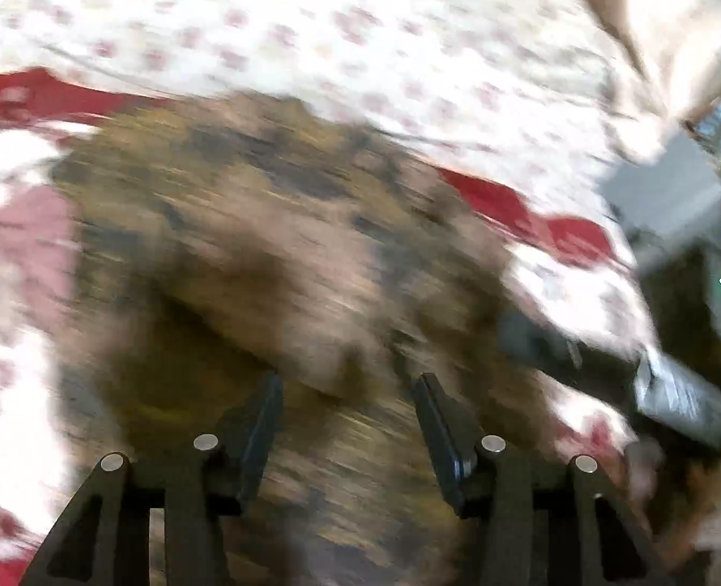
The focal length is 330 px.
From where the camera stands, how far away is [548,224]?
52.9 cm

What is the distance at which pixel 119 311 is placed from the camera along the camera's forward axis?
14.8 centimetres

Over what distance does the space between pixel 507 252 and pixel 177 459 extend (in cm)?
41.1

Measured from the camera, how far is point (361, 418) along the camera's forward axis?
7.98 inches

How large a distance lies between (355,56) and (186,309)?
0.384 meters

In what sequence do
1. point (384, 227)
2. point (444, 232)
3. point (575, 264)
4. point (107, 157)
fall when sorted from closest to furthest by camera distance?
point (107, 157)
point (384, 227)
point (444, 232)
point (575, 264)

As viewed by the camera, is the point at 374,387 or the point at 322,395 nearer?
the point at 322,395

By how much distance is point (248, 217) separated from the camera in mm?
226

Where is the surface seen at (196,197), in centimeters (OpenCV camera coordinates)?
(-11.8, -7.0, 21.0)

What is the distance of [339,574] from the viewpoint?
5.81 inches

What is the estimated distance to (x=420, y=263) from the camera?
30.6 cm

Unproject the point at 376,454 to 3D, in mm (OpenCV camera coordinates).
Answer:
(11, 105, 196)

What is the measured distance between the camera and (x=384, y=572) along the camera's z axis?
0.523 ft

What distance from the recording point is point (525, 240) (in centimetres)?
50.0

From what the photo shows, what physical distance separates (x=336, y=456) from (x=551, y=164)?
0.688m

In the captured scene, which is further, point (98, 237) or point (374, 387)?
point (374, 387)

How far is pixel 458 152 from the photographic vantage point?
48.9 centimetres

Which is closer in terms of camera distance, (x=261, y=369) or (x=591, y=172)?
(x=261, y=369)

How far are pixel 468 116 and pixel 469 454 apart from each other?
53.1cm

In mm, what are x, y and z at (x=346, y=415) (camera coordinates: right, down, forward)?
(-9, 77, 197)

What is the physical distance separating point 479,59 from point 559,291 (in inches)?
16.36

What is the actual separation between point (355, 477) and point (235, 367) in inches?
3.94

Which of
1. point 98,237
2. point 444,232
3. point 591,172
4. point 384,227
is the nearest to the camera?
point 98,237
